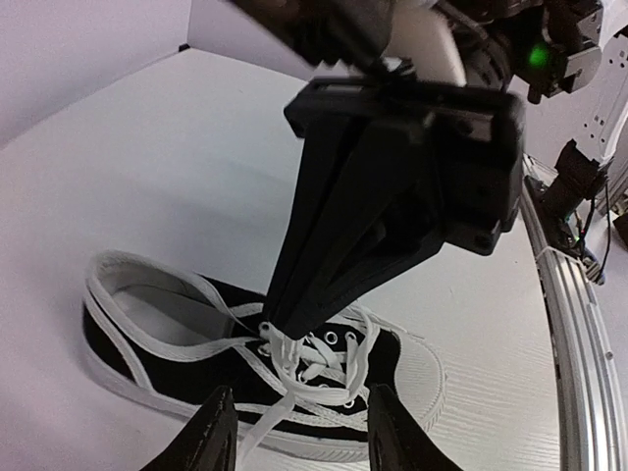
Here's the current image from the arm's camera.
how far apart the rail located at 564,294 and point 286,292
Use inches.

Approximately 16.6 inches.

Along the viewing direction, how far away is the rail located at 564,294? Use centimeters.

Approximately 34.3 centimeters.

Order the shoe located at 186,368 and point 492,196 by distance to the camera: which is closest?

Point 492,196.

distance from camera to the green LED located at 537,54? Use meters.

Approximately 0.143 meters.

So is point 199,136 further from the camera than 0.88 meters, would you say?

No.

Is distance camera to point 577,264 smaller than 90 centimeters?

Yes.

